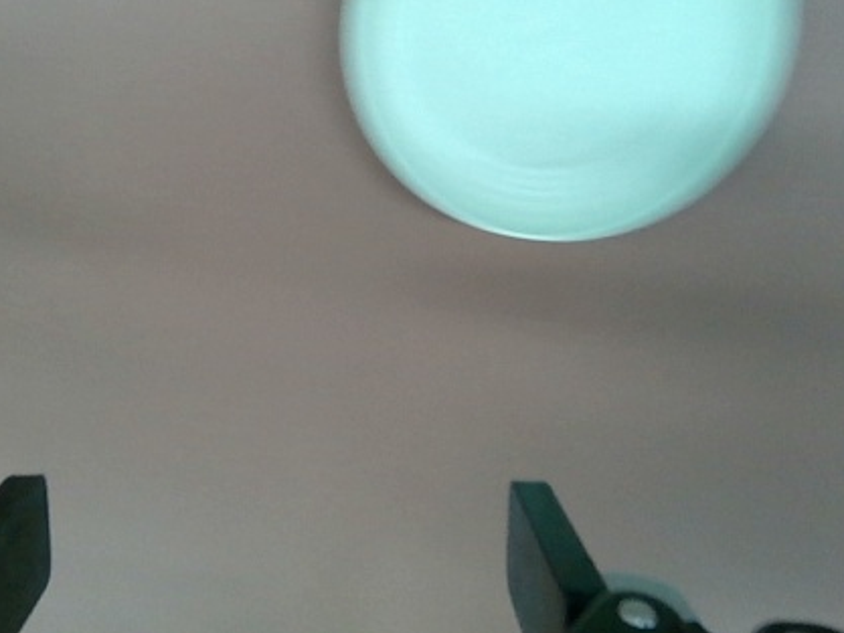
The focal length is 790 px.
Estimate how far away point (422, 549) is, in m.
0.55
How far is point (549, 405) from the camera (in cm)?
50.3
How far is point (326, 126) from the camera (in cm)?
46.6
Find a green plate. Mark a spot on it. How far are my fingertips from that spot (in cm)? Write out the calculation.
Where the fingertips would meet: pixel (285, 498), depth ≈ 16.4 cm
Green plate: pixel (571, 21), depth ≈ 42.8 cm
Ahead = object depth - fingertip depth = 42.8 - 16.4 = 26.4 cm
Right of the fingertips ≈ 13.9 cm
Down from the fingertips ≈ -16.5 cm
Total distance = √(ahead² + right² + down²) = √(26.4² + 13.9² + (-16.5)²) = 34.1 cm
